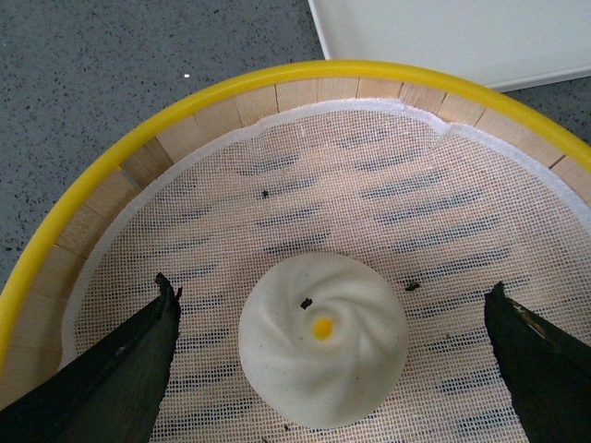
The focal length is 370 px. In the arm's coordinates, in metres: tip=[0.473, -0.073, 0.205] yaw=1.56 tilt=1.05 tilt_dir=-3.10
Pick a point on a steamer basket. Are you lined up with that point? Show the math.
Steamer basket: pixel (42, 281)
Spot straight below the gripper: (327, 315)
Gap right in the picture ~ -0.093 m
Gap up in the picture ~ 0.012 m
Picture right, in the arm's axes = (cos(yaw), sin(yaw)) = (cos(1.56), sin(1.56)) = (0.011, 1.000)
Picture up, in the arm's axes = (-sin(yaw), cos(yaw)) = (-1.000, 0.011)
Move = gap right * picture right + gap up * picture up = -0.093 * (0.011, 1.000) + 0.012 * (-1.000, 0.011) = (-0.013, -0.093) m
Target = tip + move = (0.473, -0.073) + (-0.013, -0.093) = (0.460, -0.166) m
Distance to move = sqrt((-0.013)**2 + (-0.093)**2) = 0.094 m
Lined up (within 0.02 m)? 0.094 >= 0.02, so no
